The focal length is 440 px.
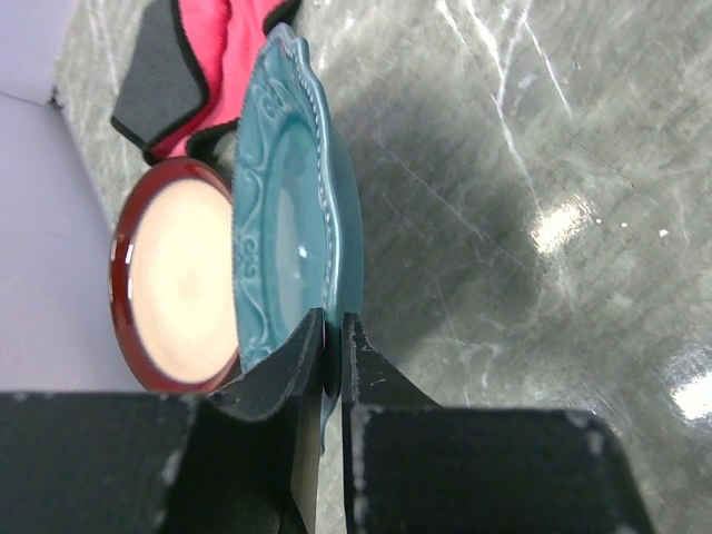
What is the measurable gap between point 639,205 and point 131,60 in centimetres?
41.7

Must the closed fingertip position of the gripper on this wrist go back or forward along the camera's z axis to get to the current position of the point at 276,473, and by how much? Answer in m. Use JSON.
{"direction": "back", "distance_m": 0.093}

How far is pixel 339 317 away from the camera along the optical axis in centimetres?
13.7

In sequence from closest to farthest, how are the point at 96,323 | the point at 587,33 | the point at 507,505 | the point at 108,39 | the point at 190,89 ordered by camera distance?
1. the point at 507,505
2. the point at 587,33
3. the point at 190,89
4. the point at 96,323
5. the point at 108,39

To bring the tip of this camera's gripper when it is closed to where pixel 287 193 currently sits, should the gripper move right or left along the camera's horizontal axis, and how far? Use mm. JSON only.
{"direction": "left", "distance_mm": 33}

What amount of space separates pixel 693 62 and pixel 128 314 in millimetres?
443

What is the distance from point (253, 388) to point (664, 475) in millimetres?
201

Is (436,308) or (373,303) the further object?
(373,303)

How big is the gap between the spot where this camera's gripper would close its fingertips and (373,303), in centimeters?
12.7

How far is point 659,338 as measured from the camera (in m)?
0.191

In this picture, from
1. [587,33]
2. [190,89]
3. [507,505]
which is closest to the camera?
[507,505]

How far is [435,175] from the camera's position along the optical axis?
0.825 ft

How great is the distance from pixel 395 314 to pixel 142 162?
31.4 cm

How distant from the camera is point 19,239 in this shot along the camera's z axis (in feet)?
1.424

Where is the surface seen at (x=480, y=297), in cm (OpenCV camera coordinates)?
(6.8, 1.5, 23.6)

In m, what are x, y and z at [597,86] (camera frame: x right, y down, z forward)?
(0.116, -0.087, 0.205)

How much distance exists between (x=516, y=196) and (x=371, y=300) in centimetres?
10.6

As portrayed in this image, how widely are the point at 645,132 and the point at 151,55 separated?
1.230 feet

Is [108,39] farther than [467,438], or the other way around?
[108,39]

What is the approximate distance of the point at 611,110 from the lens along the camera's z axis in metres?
0.201

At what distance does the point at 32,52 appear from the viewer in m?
0.538

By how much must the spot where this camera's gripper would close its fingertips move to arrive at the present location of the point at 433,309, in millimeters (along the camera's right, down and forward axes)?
(51, 5, 103)

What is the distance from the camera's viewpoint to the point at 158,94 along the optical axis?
371 millimetres

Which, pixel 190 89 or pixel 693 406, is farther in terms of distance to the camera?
pixel 190 89

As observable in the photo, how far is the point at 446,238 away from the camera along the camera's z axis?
0.812 ft

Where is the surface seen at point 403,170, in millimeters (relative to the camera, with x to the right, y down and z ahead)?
(29, -60, 263)

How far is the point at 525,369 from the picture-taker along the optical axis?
223 millimetres
